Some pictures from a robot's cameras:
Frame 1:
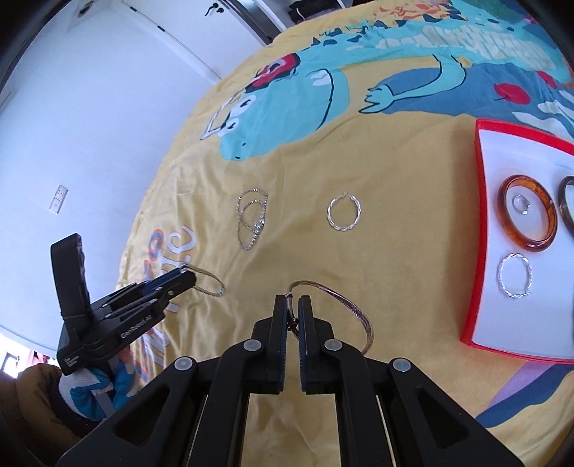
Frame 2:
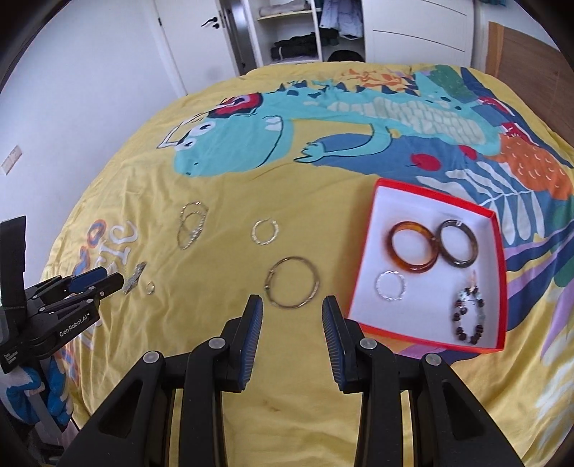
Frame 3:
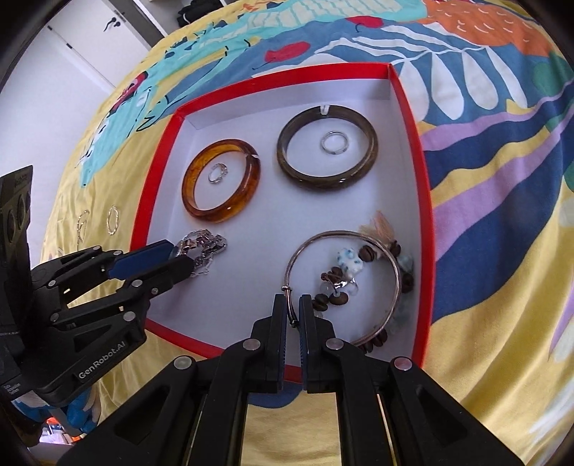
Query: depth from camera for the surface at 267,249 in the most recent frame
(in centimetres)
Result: about 14.6 cm
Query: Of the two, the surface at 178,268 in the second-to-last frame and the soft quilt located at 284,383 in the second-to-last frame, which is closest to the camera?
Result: the soft quilt located at 284,383 in the second-to-last frame
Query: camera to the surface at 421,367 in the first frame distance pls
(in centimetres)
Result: about 13.8 cm
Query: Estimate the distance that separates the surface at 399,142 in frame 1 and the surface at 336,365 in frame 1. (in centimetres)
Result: about 23.9 cm
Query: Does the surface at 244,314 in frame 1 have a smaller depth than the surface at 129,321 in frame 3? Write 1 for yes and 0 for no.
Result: 0
